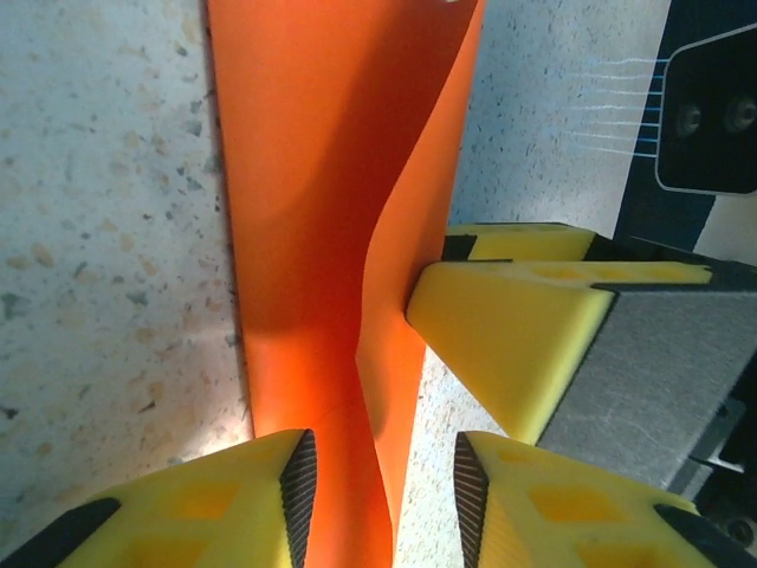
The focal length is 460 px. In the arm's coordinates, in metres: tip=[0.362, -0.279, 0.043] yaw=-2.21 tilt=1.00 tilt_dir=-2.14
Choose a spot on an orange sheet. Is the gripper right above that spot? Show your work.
Orange sheet: pixel (343, 94)
Going straight down, the gripper lands at: (285, 405)
Gap right in the image: about 0.023 m
Gap up in the image: about 0.067 m
Image right, in the arm's axes = (cos(yaw), sin(yaw)) = (cos(-2.21), sin(-2.21)) = (-0.597, -0.803)
Image up, in the arm's axes = (-sin(yaw), cos(yaw)) = (0.803, -0.597)
Move = gap right * image right + gap up * image up = 0.023 * (-0.597, -0.803) + 0.067 * (0.803, -0.597) = (0.040, -0.058) m
New position = tip + move = (0.362, -0.279) + (0.040, -0.058) = (0.402, -0.337) m
Distance to move = sqrt(0.040^2 + (-0.058)^2) = 0.070 m
Lined up (within 0.02 m)? 0.070 >= 0.02, so no
